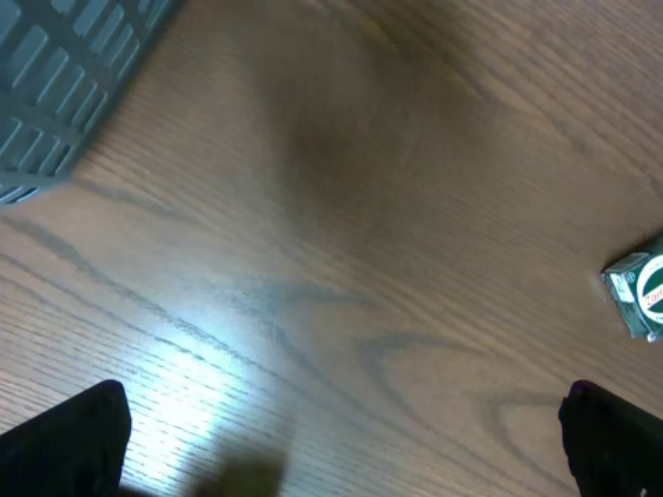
How much distance separates the camera from the spot at pixel (x=390, y=51)?
1. 34 cm
2. 17 cm
1.

Could you tell me how far apart the spot at pixel (x=522, y=361) and the spot at pixel (x=618, y=187) really are?
1. 17 cm
2. 25 cm
3. 8 cm
4. 11 cm
1.

What is the depth value of the spot at pixel (x=343, y=316)?
1. 34 cm
2. 24 cm
3. 48 cm
4. 17 cm
1.

How far is the spot at pixel (x=535, y=108) from where the picture was taken?
1. 11 cm
2. 35 cm
3. 17 cm
4. 24 cm
2.

Need depth of the spot at pixel (x=618, y=187) from the camera.
1. 70 cm
2. 19 cm
3. 37 cm
4. 133 cm
3.

Find the depth of the spot at pixel (x=228, y=84).
1. 32 cm
2. 15 cm
3. 22 cm
4. 10 cm
1.

Depth estimate for the spot at pixel (x=571, y=308), please.
1. 36 cm
2. 58 cm
3. 22 cm
1.

